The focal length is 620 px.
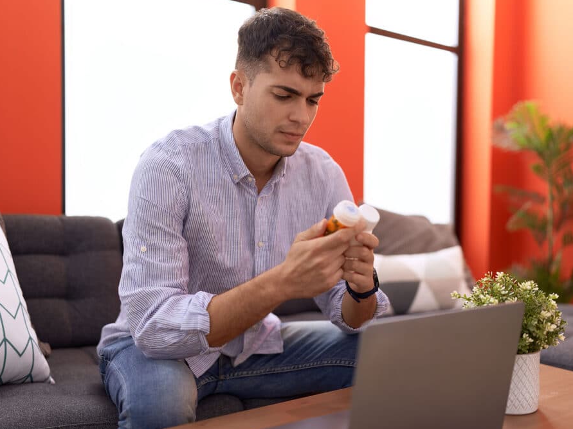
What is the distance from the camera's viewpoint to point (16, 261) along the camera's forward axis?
2.04 m

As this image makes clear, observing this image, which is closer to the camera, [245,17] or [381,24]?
[245,17]

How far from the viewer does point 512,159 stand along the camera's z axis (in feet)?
15.2

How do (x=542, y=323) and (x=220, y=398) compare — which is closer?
(x=542, y=323)

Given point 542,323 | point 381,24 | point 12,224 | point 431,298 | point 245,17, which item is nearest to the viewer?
point 542,323

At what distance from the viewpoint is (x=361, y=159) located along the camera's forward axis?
3.65 m

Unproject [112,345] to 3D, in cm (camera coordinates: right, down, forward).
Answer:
(-42, 32, 151)

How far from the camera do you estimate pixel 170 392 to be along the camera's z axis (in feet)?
4.15

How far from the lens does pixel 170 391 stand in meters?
1.27

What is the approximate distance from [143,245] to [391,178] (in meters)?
3.04

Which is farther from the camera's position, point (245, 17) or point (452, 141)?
point (452, 141)

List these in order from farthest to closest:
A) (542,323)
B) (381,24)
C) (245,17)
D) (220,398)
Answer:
(381,24), (245,17), (220,398), (542,323)

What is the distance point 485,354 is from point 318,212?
90 centimetres

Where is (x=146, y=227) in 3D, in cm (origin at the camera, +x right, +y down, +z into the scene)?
(-31, 3, 140)

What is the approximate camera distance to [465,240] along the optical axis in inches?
181

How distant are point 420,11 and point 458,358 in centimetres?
394

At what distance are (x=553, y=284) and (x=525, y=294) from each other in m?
3.08

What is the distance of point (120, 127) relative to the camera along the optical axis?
9.64 feet

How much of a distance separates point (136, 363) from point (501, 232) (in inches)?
148

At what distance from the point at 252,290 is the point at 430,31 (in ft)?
11.9

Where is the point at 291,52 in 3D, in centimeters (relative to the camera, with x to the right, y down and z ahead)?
(1, -38, 147)

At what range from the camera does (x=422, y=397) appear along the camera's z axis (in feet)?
2.62

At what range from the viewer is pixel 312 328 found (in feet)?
5.48
